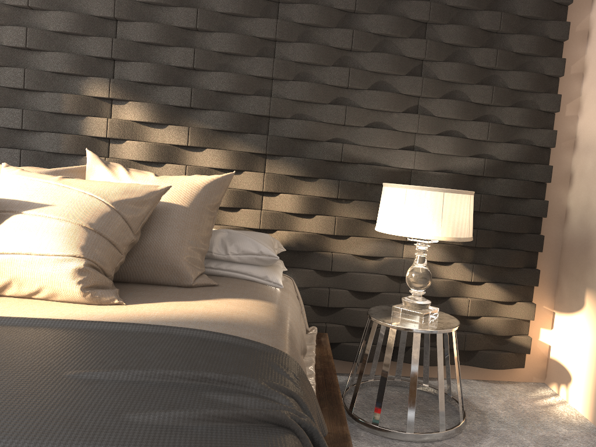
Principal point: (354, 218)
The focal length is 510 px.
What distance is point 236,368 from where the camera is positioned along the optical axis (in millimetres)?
1253

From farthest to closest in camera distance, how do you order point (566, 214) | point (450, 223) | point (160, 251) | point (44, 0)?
point (566, 214), point (44, 0), point (450, 223), point (160, 251)

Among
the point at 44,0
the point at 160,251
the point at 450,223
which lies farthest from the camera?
the point at 44,0

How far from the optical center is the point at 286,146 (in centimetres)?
272

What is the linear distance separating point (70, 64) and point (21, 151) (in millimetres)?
497

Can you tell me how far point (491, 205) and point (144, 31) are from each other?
2.05m

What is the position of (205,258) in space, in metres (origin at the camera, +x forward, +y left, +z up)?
(2.29, 0.67, -0.18)

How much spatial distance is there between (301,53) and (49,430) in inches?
86.4

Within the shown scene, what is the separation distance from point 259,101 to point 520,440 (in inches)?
81.6

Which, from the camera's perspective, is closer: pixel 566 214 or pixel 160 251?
pixel 160 251

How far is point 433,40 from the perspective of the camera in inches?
110

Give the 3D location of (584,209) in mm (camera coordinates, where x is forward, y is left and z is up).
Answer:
(2827, -1272, 51)

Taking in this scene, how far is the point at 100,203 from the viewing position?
5.78 ft

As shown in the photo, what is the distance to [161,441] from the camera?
896mm

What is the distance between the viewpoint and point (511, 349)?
298cm

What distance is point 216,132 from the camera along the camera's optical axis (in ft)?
8.80

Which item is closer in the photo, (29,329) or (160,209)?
(29,329)

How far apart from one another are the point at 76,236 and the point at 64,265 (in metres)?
0.11

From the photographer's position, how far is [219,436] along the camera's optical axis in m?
0.94

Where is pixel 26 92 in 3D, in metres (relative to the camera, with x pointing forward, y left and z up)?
(2.57, 1.64, 0.63)

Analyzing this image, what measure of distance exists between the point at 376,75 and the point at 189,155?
1.08 m

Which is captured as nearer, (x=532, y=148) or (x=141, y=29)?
(x=141, y=29)

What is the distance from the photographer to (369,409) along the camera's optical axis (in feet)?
8.19
